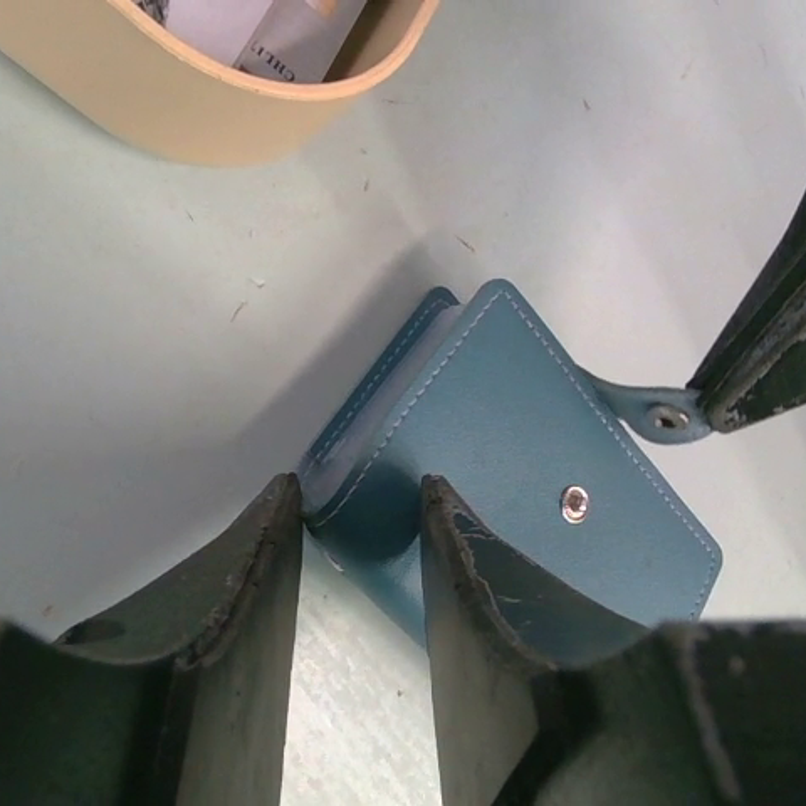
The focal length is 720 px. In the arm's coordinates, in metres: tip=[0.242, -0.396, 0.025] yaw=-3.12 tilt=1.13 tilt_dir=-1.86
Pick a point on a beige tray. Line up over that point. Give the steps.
Beige tray: at (209, 116)
Going straight down, the gripper lands at: (360, 491)
Error right in the picture ≈ -0.041 m
Error up in the picture ≈ 0.064 m
Picture right, in the arm's axes = (cos(yaw), sin(yaw)) = (cos(-3.12), sin(-3.12)) = (-1.000, -0.022)
Picture up, in the arm's axes = (-sin(yaw), cos(yaw)) = (0.022, -1.000)
Move = error right · picture right + error up · picture up = -0.041 · (-1.000, -0.022) + 0.064 · (0.022, -1.000) = (0.042, -0.063) m
Target = tip + move = (0.242, -0.396) + (0.042, -0.063) = (0.284, -0.459) m
Distance to move = √(0.042² + (-0.063)²) = 0.076 m
Already lined up (within 0.02 m)? 0.076 ≥ 0.02, so no
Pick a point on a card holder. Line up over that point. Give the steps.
Card holder: at (476, 410)
Going straight down, the gripper lands at: (360, 491)
Error right in the picture ≈ 0.025 m
Error up in the picture ≈ 0.018 m
Picture right, in the arm's axes = (cos(yaw), sin(yaw)) = (cos(-3.12), sin(-3.12)) = (-1.000, -0.022)
Picture up, in the arm's axes = (-sin(yaw), cos(yaw)) = (0.022, -1.000)
Move = error right · picture right + error up · picture up = 0.025 · (-1.000, -0.022) + 0.018 · (0.022, -1.000) = (-0.025, -0.019) m
Target = tip + move = (0.242, -0.396) + (-0.025, -0.019) = (0.217, -0.415) m
Distance to move = √((-0.025)² + (-0.019)²) = 0.031 m
Already lined up (within 0.02 m)? 0.031 ≥ 0.02, so no
